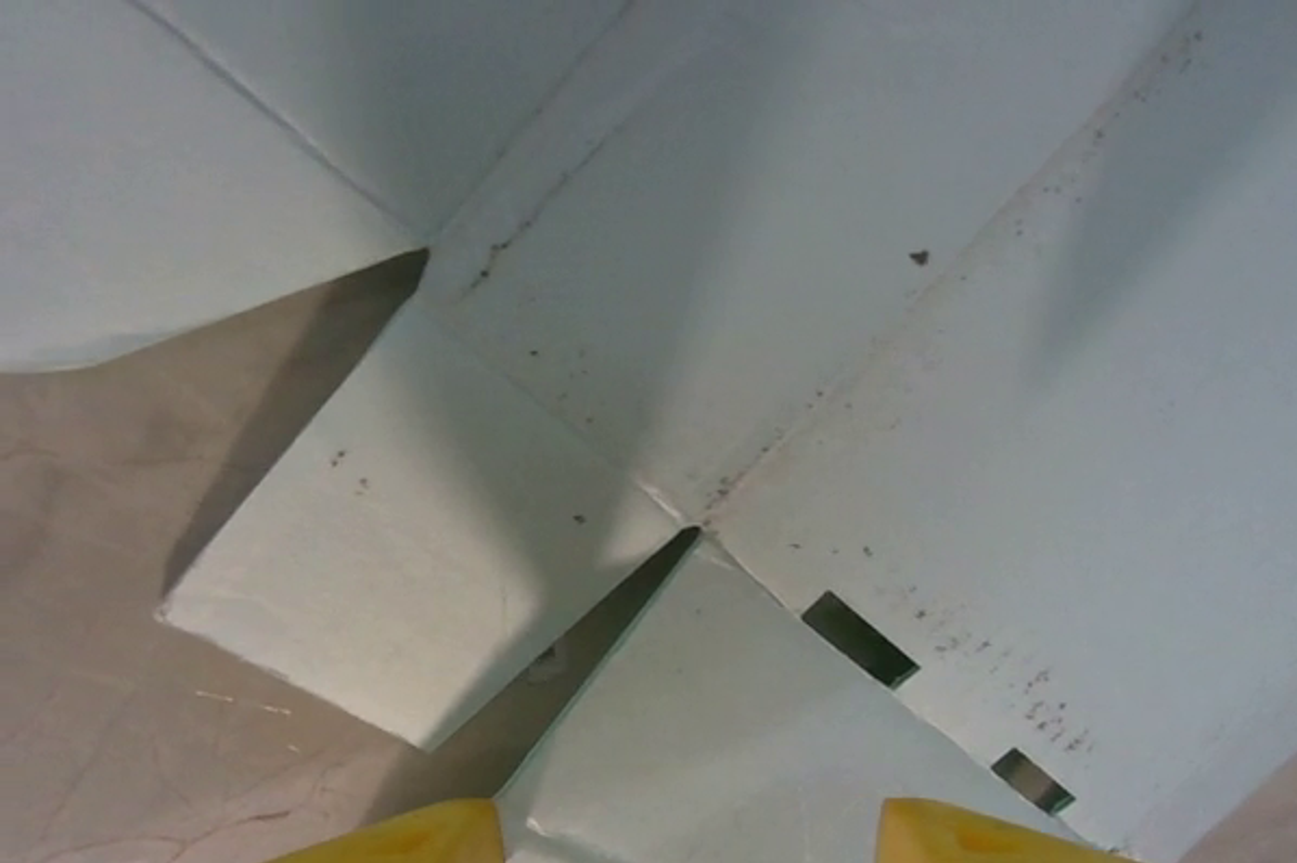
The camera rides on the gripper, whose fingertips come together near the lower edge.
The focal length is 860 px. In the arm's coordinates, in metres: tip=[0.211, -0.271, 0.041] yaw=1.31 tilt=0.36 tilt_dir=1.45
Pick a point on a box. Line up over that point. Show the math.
Box: at (977, 324)
Where the gripper would land: (637, 747)
Error right in the image ≈ 0.046 m
Error up in the image ≈ 0.049 m
Image right, in the arm's axes = (cos(yaw), sin(yaw)) = (cos(1.31), sin(1.31)) = (0.258, 0.966)
Image up, in the arm's axes = (-sin(yaw), cos(yaw)) = (-0.966, 0.258)
Move = error right · image right + error up · image up = 0.046 · (0.258, 0.966) + 0.049 · (-0.966, 0.258) = (-0.035, 0.057) m
Goal = tip + move = (0.211, -0.271) + (-0.035, 0.057) = (0.176, -0.214) m
Length of the move = √((-0.035)² + 0.057²) = 0.067 m
Lined up already (within 0.02 m)? 0.067 ≥ 0.02, so no
